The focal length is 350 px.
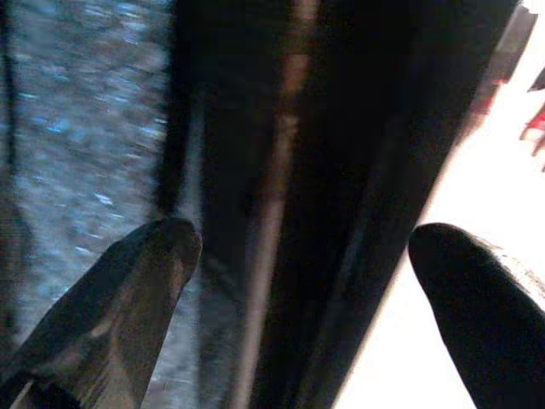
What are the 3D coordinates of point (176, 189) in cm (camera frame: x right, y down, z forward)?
(-2.9, -0.3, 10.3)

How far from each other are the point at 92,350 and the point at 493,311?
0.240 feet

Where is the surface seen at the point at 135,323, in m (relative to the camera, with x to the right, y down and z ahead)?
(-0.026, 0.023, 0.065)

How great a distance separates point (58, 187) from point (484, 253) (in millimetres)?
122

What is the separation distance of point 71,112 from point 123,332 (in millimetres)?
68

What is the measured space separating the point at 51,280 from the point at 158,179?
0.067 metres

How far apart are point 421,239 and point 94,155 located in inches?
3.85

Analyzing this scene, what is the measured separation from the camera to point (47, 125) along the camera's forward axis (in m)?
0.100

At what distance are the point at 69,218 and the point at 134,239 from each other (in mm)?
56

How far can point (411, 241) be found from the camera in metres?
0.099

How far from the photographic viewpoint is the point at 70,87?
93 mm

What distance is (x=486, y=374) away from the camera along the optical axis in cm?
6.9

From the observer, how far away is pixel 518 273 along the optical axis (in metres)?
0.067

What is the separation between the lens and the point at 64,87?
94 millimetres

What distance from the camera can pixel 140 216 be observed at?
0.109 metres

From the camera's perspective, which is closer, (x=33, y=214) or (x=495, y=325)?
(x=495, y=325)

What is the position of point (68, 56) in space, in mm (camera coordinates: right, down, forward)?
(-54, -38, 90)

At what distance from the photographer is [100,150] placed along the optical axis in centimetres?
10.1

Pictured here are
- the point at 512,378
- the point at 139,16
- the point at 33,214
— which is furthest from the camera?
the point at 33,214

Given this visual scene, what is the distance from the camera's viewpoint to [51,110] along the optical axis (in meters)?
0.098

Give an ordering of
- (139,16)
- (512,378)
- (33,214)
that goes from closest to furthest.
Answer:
(512,378) → (139,16) → (33,214)

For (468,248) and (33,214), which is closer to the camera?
(468,248)

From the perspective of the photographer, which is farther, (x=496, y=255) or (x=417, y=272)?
(x=417, y=272)
